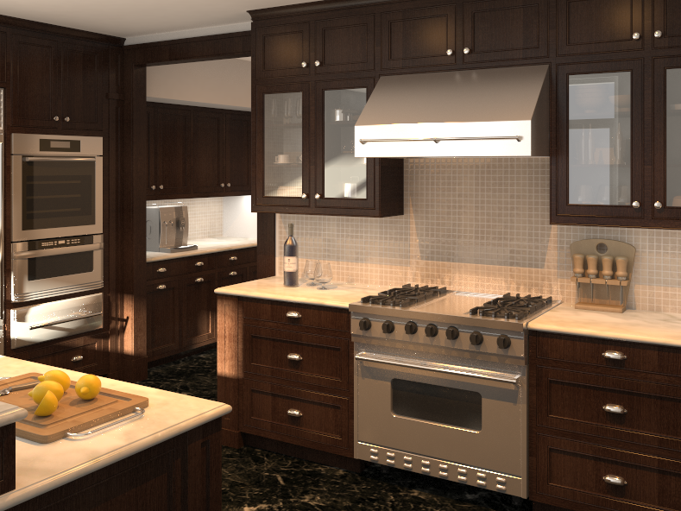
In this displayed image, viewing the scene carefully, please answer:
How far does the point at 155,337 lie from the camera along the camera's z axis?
6091mm

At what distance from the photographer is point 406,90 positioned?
13.1 feet

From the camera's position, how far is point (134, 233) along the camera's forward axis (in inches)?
223

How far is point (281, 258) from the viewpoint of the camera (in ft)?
16.4

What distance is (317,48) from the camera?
4361 mm

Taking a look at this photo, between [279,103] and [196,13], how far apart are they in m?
0.81

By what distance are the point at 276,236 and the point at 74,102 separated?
1747 mm

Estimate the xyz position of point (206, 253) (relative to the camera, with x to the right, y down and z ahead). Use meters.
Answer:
(-1.14, -0.02, 6.51)

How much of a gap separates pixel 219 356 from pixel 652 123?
2662 mm

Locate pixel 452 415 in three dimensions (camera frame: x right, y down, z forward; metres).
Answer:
(0.54, 0.77, 3.84)

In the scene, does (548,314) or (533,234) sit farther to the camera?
(533,234)

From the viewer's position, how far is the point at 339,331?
4.12m

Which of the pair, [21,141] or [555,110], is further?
[21,141]

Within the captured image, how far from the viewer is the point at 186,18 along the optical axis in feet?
15.7

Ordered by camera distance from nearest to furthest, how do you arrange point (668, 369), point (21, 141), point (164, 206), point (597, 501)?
1. point (668, 369)
2. point (597, 501)
3. point (21, 141)
4. point (164, 206)

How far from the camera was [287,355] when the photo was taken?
14.2 ft

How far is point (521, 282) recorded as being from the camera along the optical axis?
421 cm

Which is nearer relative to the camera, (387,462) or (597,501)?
(597,501)

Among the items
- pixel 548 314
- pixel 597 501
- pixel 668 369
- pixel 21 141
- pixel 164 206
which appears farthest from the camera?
pixel 164 206

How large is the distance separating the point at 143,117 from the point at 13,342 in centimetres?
185

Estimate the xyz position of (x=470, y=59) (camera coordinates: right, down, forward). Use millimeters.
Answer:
(679, -1019, 3902)

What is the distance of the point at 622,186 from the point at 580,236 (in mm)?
473

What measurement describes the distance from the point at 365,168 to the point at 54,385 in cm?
244
